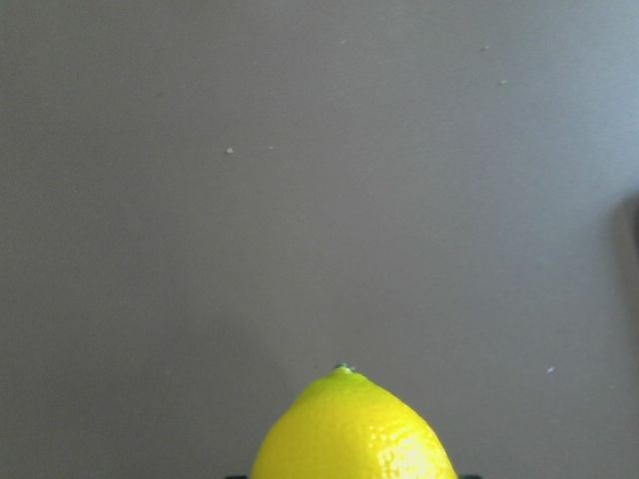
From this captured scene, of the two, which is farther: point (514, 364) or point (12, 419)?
point (514, 364)

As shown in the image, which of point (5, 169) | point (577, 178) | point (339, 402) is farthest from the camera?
point (577, 178)

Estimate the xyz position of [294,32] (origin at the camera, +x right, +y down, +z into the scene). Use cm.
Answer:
(-1.5, -12.4, 27.4)

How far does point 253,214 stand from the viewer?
0.237m

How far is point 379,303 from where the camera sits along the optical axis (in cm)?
23.5

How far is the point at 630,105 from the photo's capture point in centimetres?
30.4

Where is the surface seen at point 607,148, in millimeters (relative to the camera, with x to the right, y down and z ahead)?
(180, -59, 290)

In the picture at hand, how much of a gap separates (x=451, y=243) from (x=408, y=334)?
0.184ft

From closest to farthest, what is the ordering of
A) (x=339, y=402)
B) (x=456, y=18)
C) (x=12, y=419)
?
(x=339, y=402) < (x=12, y=419) < (x=456, y=18)

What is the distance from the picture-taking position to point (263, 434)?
20.8cm

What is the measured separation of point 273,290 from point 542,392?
0.481ft

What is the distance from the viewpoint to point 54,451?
0.192 m

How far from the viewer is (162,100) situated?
247 millimetres

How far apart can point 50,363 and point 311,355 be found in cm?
11.5

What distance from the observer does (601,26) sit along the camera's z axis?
32.1cm

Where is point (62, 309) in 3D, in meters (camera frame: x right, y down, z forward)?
(-0.116, 0.030, 0.208)

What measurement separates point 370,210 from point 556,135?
133mm

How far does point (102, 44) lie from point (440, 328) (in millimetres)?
235

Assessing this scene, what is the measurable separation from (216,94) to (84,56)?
0.234ft

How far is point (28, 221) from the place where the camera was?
0.712 feet

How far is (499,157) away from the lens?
0.899 feet

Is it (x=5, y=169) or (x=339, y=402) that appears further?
(x=5, y=169)

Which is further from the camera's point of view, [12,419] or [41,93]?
[41,93]
